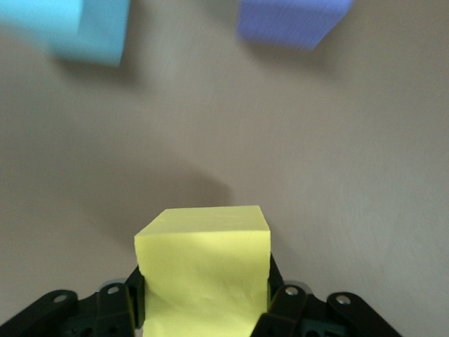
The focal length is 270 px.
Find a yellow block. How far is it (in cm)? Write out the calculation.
Position in the image: (203, 258)
Edges: (140, 271), (268, 271)
Size in pixels = 268 - 140 = 128 px
Actual size ~ 5.8 cm
Depth = focal length * actual size / size in pixels = 270 * 5.8 / 128 = 12.2 cm
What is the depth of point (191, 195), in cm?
21.4
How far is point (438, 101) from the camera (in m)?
0.209
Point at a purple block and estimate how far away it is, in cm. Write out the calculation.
Position in the image: (298, 24)
Edges: (238, 24), (335, 24)
Size in pixels = 335 - 238 = 97 px
Actual size ~ 6.1 cm
Depth = focal length * actual size / size in pixels = 270 * 6.1 / 97 = 17.0 cm
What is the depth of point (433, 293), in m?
0.224
